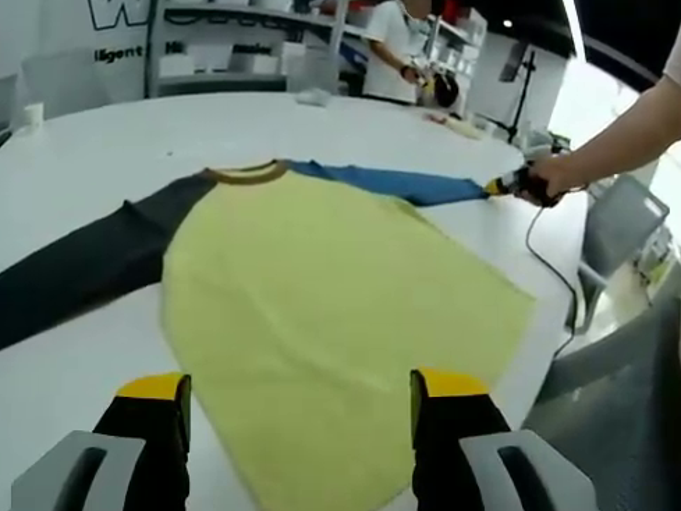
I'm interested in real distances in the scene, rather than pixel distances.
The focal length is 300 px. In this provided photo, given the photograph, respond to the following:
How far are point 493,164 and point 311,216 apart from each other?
0.821 meters

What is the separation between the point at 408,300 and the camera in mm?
286

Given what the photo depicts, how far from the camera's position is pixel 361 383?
8.01 inches

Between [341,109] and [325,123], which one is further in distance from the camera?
[341,109]

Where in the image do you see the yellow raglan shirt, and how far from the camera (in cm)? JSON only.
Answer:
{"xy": [330, 290], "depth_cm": 27.2}

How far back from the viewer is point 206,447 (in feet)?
0.455

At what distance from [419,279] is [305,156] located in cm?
33.1

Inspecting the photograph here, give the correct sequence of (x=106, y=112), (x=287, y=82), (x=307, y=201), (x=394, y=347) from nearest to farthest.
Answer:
1. (x=394, y=347)
2. (x=307, y=201)
3. (x=106, y=112)
4. (x=287, y=82)

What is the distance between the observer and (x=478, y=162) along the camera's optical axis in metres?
0.853

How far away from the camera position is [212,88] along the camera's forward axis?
2.045 meters

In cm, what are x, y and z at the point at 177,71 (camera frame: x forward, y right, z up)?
(152.2, -109.4, 126.9)

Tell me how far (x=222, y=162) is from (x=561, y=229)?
0.783 m

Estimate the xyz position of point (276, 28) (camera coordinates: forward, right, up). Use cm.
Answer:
(220.2, -56.0, 219.6)

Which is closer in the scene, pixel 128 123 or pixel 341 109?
pixel 128 123

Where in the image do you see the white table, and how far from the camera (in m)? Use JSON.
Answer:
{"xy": [66, 158], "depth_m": 0.353}

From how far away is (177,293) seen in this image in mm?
219

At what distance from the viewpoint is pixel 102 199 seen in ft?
0.953

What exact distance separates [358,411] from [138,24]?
2760 millimetres

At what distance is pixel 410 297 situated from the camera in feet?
0.948
